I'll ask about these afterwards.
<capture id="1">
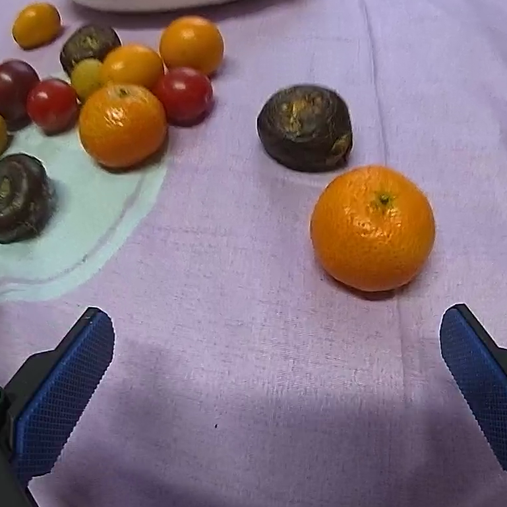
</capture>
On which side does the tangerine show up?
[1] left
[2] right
[2] right
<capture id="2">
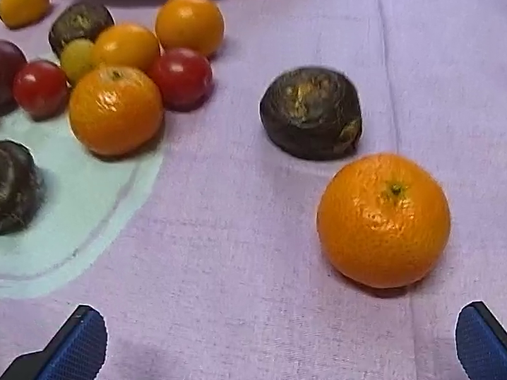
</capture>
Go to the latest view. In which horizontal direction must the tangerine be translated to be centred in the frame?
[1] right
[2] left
[2] left
